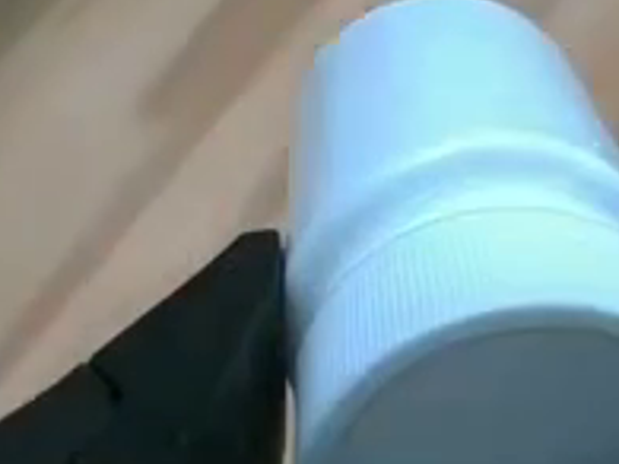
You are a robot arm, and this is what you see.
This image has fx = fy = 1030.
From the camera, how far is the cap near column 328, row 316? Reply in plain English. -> It's roughly 8.5cm from the lens.
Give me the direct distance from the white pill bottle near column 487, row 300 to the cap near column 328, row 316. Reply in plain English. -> Roughly 1.5cm in a straight line.
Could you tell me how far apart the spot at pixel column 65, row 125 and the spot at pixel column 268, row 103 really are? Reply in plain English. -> 7.7cm or so.
